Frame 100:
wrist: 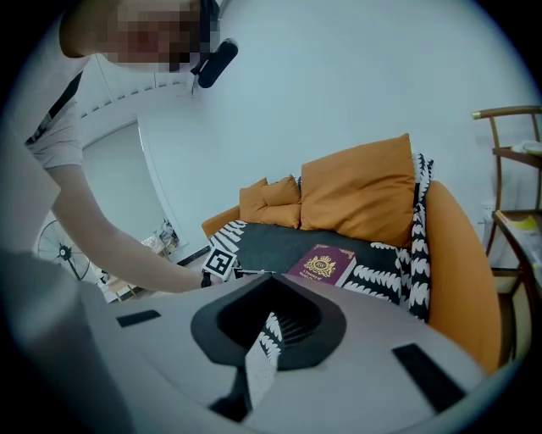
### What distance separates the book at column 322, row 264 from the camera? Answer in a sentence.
The estimated depth of the book at column 322, row 264 from the camera is 35.1cm.

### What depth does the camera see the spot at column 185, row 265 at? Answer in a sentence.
The distance between the lens and the spot at column 185, row 265 is 174.0cm.

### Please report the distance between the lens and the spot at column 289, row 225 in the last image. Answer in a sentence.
Measured from the camera, the spot at column 289, row 225 in the last image is 78.3cm away.

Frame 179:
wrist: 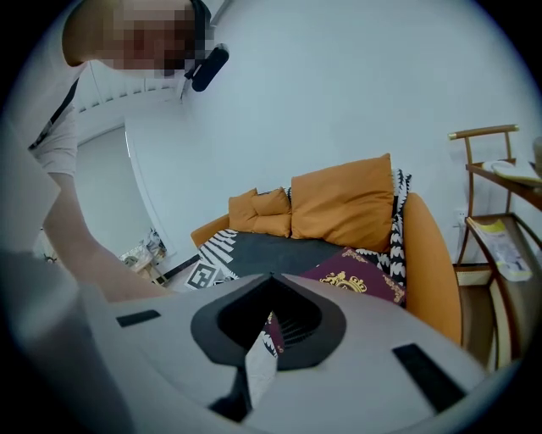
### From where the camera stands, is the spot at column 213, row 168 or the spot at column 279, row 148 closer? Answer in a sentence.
The nearer to the camera, of the spot at column 213, row 168 and the spot at column 279, row 148, is the spot at column 279, row 148.

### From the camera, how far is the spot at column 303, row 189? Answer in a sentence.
The photo places the spot at column 303, row 189 at a depth of 68.6cm.

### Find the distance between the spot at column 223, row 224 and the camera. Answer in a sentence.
The camera's distance to the spot at column 223, row 224 comes out to 148.6cm.

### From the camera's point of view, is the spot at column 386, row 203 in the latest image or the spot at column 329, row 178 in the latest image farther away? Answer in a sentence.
Of the spot at column 329, row 178 in the latest image and the spot at column 386, row 203 in the latest image, the one sitting further away is the spot at column 329, row 178 in the latest image.

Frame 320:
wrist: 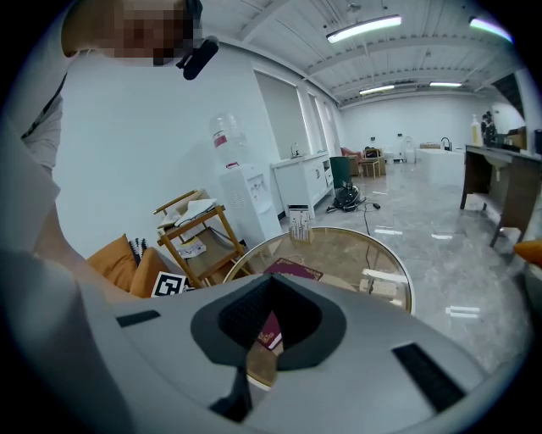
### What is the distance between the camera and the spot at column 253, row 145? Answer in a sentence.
The depth at the spot at column 253, row 145 is 149.7cm.

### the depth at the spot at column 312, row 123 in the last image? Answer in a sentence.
The camera's distance to the spot at column 312, row 123 in the last image comes out to 285.9cm.

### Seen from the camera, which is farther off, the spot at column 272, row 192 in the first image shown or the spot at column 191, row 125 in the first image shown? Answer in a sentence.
Between the spot at column 191, row 125 in the first image shown and the spot at column 272, row 192 in the first image shown, the one that lies farther from the camera is the spot at column 191, row 125 in the first image shown.

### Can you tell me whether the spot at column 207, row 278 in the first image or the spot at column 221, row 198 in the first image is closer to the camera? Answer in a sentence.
Of the spot at column 207, row 278 in the first image and the spot at column 221, row 198 in the first image, the lower depth value goes to the spot at column 207, row 278 in the first image.

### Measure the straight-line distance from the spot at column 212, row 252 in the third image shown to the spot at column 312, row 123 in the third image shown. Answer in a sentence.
As the crow flies, the spot at column 212, row 252 in the third image shown to the spot at column 312, row 123 in the third image shown is 359.8cm.

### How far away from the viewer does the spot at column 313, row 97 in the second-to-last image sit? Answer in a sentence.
The estimated depth of the spot at column 313, row 97 in the second-to-last image from the camera is 56.3cm.

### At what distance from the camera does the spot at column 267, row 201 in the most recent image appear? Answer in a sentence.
Along the camera's viewing axis, the spot at column 267, row 201 in the most recent image is 113.9cm out.

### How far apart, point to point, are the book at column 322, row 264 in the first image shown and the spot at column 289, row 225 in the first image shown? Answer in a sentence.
The real-world distance between the book at column 322, row 264 in the first image shown and the spot at column 289, row 225 in the first image shown is approximately 44.1cm.

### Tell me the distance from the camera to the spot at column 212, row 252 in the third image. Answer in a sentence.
The spot at column 212, row 252 in the third image appears at a camera distance of 70.9cm.

